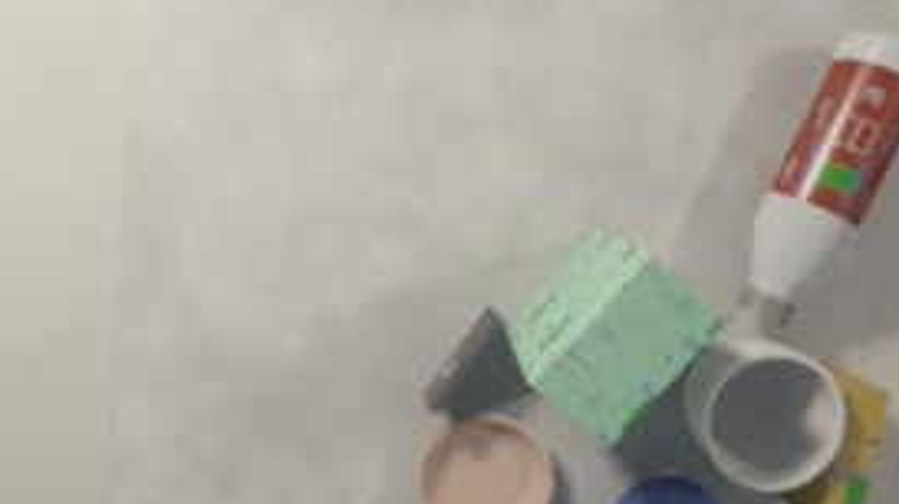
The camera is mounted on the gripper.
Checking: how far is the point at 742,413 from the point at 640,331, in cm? 15.9
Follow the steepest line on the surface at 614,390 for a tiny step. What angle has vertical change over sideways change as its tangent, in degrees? 0
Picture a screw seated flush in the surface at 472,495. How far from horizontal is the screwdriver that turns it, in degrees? 90
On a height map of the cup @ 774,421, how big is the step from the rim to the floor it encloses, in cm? 6.3
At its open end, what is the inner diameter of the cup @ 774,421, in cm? 6.7
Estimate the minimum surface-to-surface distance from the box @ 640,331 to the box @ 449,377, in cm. 1.0
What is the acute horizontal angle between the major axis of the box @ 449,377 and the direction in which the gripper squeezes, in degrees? 53
